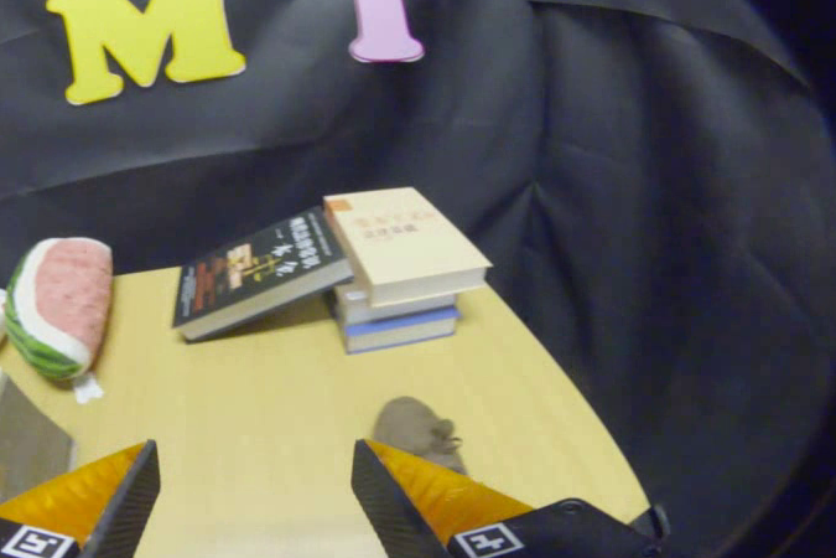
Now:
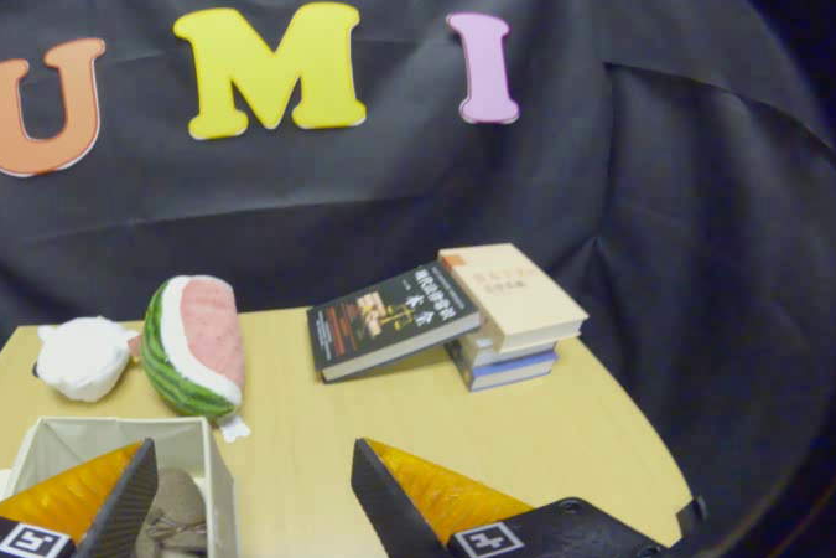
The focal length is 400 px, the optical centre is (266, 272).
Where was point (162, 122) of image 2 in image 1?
[45, 93]
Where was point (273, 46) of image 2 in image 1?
[141, 7]
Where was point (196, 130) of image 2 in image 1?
[73, 97]
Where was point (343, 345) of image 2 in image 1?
[202, 300]
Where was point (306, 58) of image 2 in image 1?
[176, 15]
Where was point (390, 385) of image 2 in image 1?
[259, 345]
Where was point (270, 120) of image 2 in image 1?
[144, 79]
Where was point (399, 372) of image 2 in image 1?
[270, 331]
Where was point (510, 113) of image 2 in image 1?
[412, 51]
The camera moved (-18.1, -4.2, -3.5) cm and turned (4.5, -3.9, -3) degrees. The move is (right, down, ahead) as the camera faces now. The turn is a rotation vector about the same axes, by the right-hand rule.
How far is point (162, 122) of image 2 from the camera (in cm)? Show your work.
Same point in image 1: (45, 93)
Lens distortion: too large to triangulate
Depth ≈ 73.2 cm
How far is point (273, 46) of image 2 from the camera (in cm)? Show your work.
Same point in image 1: (141, 7)
Lens distortion: too large to triangulate
Depth ≈ 67.1 cm
